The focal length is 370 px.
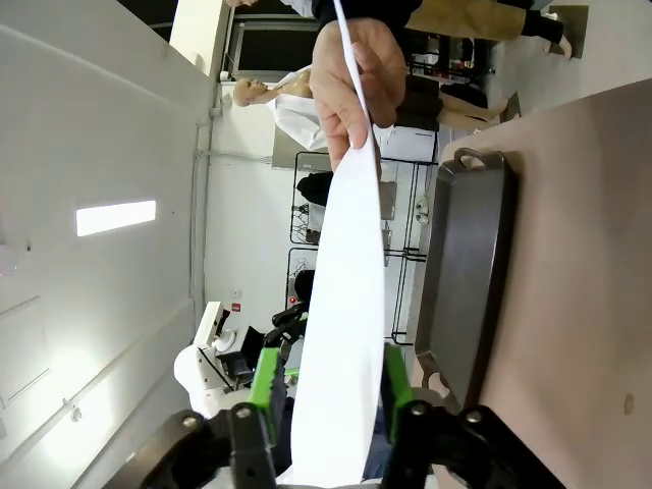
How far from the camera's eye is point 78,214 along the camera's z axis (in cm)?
205.1

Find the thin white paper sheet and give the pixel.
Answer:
(346, 337)

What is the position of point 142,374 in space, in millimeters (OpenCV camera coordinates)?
(-1744, 1097, 2999)

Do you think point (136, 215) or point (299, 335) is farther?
point (136, 215)

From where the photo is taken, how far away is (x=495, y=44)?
2179mm

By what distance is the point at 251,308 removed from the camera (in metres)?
4.71

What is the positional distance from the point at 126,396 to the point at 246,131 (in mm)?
3262

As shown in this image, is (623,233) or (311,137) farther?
(311,137)

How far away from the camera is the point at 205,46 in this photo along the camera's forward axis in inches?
148.66

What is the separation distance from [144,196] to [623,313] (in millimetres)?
3391

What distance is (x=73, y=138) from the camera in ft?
6.13

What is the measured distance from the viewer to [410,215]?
175.73 inches

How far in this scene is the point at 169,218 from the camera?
357.4 cm

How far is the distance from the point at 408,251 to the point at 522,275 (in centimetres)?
423.8

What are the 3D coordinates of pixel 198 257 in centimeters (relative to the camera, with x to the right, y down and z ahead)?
(-165.3, 1.4, 442.6)

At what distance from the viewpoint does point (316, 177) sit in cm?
407.4

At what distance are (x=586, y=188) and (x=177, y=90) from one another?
3844 millimetres
